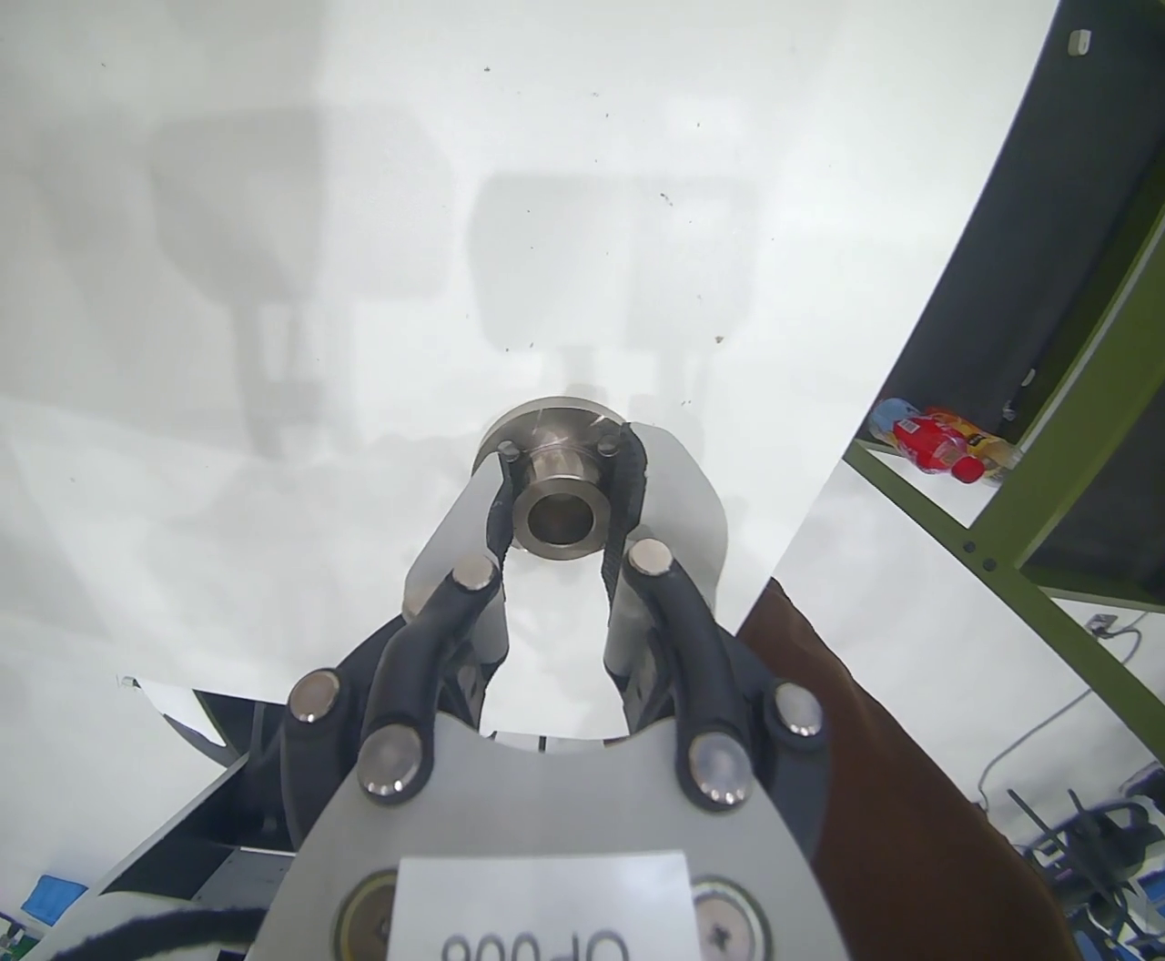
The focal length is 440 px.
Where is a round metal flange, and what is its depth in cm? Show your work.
Pixel: (560, 445)
Edge pixels: (533, 553), (553, 397)
Size in the image = sqrt((553 - 533)^2 + (553 - 397)^2) = 157 px
Physical size: about 4.5 cm
Depth = focal length * physical size / size in the image = 440 * 4.5 / 157 = 12.6 cm
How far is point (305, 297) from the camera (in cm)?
11.4
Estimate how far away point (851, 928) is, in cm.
30.6
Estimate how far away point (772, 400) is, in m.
0.128
